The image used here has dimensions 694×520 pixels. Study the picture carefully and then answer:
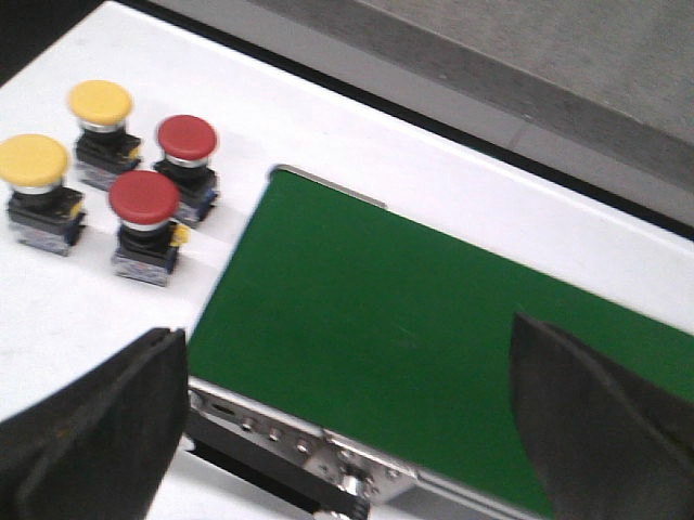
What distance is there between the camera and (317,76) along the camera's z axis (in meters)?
0.52

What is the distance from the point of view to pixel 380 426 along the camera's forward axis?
10.51 inches

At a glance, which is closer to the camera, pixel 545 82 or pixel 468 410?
pixel 468 410

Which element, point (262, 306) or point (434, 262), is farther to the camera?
point (434, 262)

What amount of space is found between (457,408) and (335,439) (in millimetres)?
69

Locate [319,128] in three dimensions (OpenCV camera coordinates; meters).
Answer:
(-0.026, -0.098, 0.485)

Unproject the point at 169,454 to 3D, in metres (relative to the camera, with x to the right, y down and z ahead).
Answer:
(-0.034, 0.042, 0.102)

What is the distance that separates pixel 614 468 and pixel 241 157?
395mm

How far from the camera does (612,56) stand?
503mm

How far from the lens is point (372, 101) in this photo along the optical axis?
528 millimetres

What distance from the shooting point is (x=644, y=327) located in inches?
13.84

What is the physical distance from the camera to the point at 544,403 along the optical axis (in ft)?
0.33

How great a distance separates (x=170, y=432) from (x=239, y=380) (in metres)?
0.16

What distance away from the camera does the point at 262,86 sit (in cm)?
50.0

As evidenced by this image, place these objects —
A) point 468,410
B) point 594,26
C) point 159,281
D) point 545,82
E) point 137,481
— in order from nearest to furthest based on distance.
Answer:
point 137,481, point 468,410, point 159,281, point 545,82, point 594,26

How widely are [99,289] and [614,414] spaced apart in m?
0.33

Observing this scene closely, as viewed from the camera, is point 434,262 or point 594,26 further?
point 594,26

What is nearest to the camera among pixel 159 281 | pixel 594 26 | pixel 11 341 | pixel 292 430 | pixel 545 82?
pixel 292 430

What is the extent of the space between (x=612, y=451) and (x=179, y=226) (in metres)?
0.30

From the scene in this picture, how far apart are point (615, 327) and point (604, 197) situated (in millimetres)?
224

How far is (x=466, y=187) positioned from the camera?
1.604ft

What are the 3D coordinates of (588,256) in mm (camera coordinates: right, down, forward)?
(214, 18, 476)

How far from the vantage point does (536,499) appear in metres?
0.27
